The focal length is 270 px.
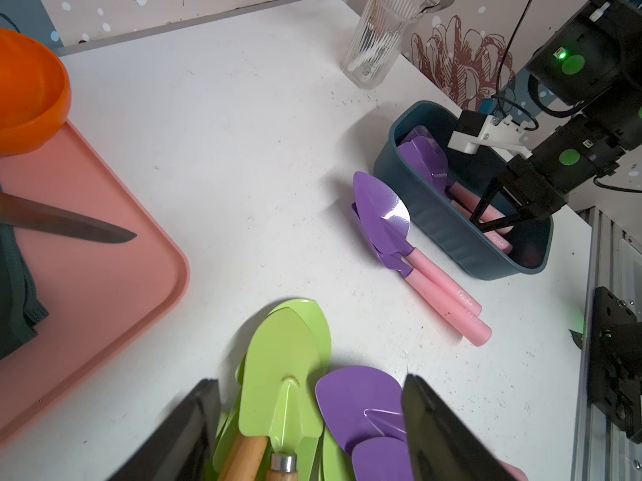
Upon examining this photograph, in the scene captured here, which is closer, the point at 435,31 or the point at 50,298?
the point at 50,298

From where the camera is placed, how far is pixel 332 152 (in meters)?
0.379

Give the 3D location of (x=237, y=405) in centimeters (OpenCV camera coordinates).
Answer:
(-6.5, 11.9, 20.9)

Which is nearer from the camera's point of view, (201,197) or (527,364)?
(201,197)

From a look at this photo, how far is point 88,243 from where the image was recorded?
0.223 metres

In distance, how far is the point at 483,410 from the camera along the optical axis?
298 mm

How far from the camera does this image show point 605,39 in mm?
223

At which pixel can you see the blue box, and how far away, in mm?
[432, 220], 346 mm

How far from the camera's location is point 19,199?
21.2 centimetres

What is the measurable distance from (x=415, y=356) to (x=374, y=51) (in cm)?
43.3

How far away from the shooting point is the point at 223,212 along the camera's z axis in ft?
0.928

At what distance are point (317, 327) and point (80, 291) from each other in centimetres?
20.0

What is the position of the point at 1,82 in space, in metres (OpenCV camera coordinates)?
(-0.277, -0.128, 0.221)

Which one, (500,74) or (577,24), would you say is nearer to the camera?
(577,24)

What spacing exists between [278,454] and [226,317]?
107mm

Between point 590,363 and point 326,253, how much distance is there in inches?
15.53

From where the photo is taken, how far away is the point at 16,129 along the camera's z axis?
0.188 metres

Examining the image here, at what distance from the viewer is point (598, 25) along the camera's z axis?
223 millimetres
